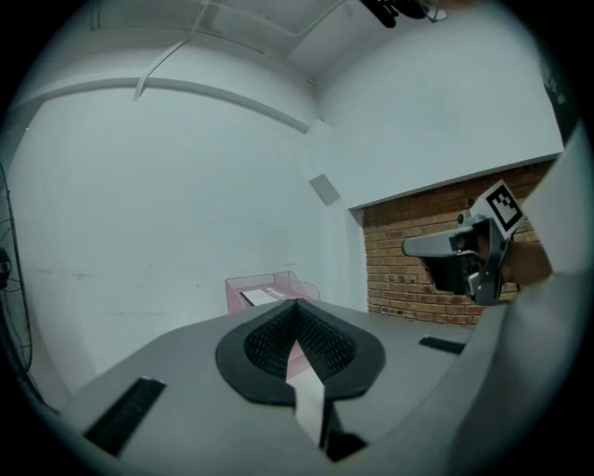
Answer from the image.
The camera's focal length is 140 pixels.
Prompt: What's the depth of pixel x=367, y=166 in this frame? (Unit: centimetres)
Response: 79.8 centimetres

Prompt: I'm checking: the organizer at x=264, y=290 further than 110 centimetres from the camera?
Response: no

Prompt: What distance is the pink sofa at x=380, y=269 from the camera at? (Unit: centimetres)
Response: no pink sofa visible

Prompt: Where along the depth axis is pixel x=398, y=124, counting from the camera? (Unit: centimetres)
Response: 59.8 centimetres

